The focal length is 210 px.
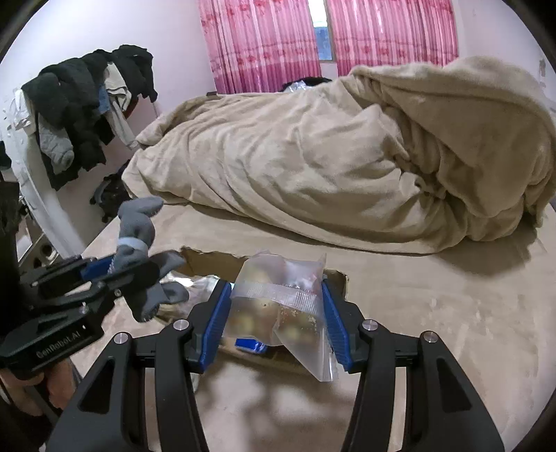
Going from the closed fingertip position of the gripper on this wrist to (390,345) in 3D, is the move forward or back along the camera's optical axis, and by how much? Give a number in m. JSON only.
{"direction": "back", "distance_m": 0.066}

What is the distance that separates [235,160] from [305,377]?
1.274 feet

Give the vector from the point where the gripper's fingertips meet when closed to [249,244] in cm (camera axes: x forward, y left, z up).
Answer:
(27.5, 4.9, 0.6)

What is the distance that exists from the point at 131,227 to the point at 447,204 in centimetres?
47.1

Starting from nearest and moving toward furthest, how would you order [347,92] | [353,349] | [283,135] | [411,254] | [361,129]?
[353,349] < [361,129] < [411,254] < [283,135] < [347,92]

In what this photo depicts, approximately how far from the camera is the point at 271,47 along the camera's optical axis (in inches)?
71.90

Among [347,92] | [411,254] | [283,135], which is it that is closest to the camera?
[411,254]

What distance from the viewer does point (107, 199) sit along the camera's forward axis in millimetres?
1147

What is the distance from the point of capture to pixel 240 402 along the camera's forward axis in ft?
0.642

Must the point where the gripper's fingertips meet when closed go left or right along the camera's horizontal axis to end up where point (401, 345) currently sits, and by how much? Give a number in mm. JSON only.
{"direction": "right", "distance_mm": 51}

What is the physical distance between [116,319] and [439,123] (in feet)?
2.048

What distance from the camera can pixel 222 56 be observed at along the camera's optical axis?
2004 millimetres

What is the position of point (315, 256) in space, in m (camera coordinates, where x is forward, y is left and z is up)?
(0.361, -0.070, -0.048)

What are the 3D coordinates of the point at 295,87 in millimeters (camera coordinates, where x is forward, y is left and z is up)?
(740, -83, 579)

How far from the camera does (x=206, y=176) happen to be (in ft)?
1.458

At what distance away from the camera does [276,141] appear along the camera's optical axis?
378 mm

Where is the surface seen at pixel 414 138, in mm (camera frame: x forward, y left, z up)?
(282, -235, 150)

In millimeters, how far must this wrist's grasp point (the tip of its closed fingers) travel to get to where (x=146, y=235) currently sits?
105

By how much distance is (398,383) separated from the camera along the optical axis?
0.179 m

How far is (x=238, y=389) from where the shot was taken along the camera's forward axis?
20.9 cm

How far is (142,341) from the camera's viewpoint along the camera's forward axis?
6.7 centimetres

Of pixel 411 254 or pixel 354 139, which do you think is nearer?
pixel 354 139

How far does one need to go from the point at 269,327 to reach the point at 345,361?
4.9 cm

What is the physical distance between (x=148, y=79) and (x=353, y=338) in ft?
6.230

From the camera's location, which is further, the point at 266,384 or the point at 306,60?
the point at 306,60

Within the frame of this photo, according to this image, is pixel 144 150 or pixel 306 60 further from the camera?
pixel 306 60

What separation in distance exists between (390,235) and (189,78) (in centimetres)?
266.8
